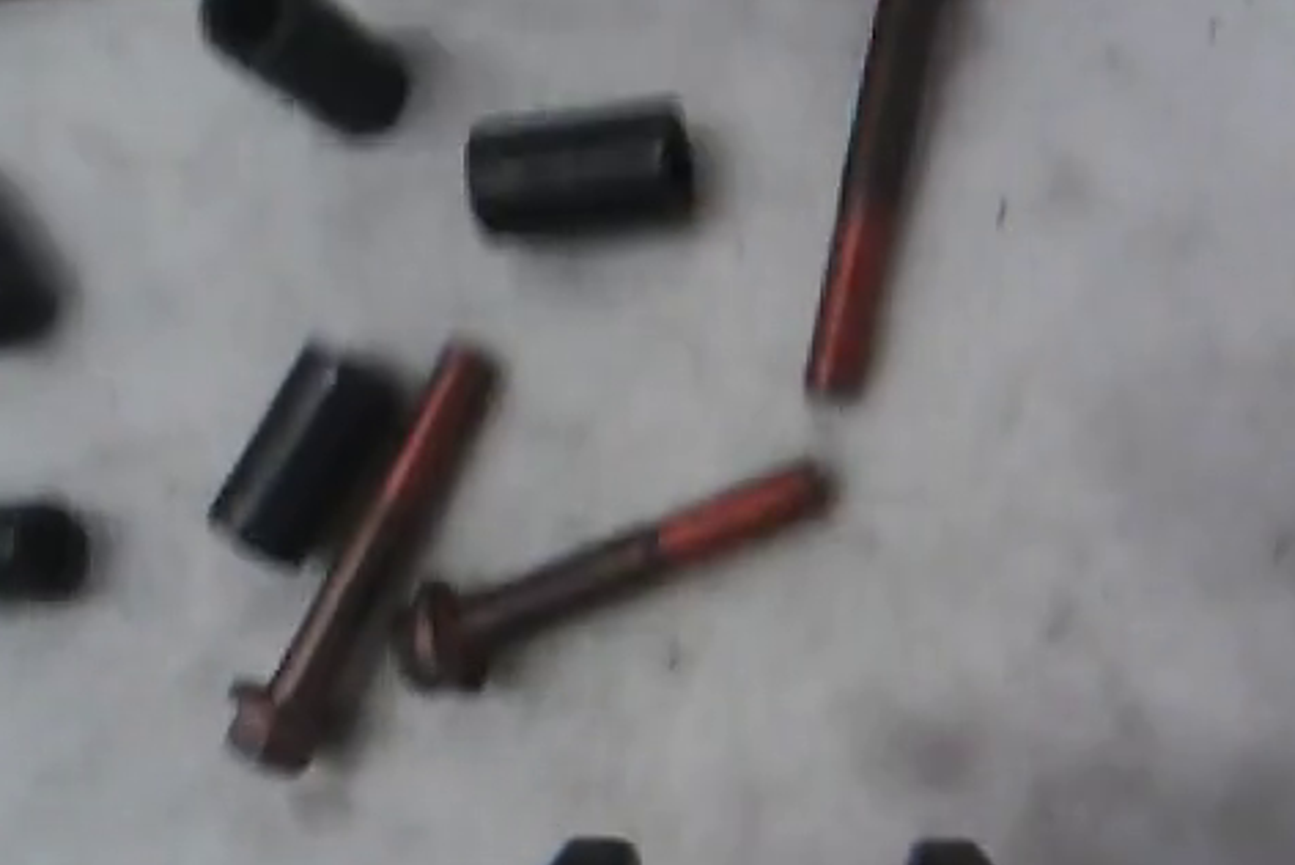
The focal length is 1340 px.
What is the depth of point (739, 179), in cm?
21.7
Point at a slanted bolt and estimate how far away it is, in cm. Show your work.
Position in the image: (613, 575)
Edge pixels: (395, 654), (822, 511)
Apparent size = √((822 − 395)² + (654 − 511)²) = 450 px
True size ≈ 7.1 cm
Depth = focal length × true size ÷ apparent size = 1340 × 7.1 ÷ 450 = 21.1 cm
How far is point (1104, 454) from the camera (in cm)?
20.2
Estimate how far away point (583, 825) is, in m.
0.218
